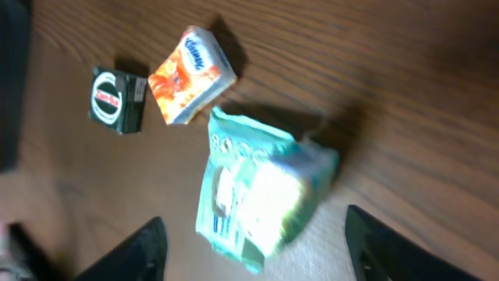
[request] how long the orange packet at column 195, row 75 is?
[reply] 7.5 cm
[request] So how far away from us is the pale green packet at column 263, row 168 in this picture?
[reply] 13.4 cm
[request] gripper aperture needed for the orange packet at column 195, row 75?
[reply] 5.1 cm
